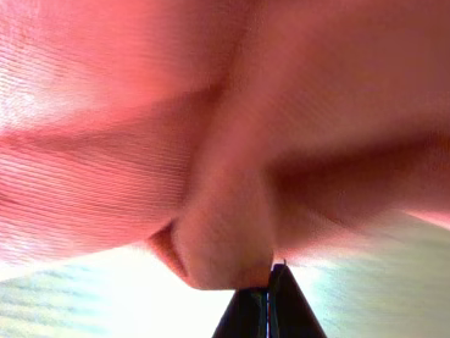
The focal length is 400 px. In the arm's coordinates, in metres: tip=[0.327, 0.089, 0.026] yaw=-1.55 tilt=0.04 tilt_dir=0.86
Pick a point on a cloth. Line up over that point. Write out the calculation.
Cloth: pixel (201, 95)
Going straight down, the gripper lands at: (267, 218)
Offset right in the image ≈ -0.020 m
Offset up in the image ≈ 0.038 m
Image right, in the arm's axes = (cos(yaw), sin(yaw)) = (cos(-1.55), sin(-1.55)) = (0.021, -1.000)
Image up, in the arm's axes = (-sin(yaw), cos(yaw)) = (1.000, 0.021)
Move = offset right × image right + offset up × image up = -0.020 × (0.021, -1.000) + 0.038 × (1.000, 0.021) = (0.038, 0.021) m
Target = tip + move = (0.327, 0.089) + (0.038, 0.021) = (0.365, 0.110) m
Distance to move = √(0.038² + 0.021²) = 0.043 m
Lined up already (within 0.02 m)? 0.043 ≥ 0.02, so no
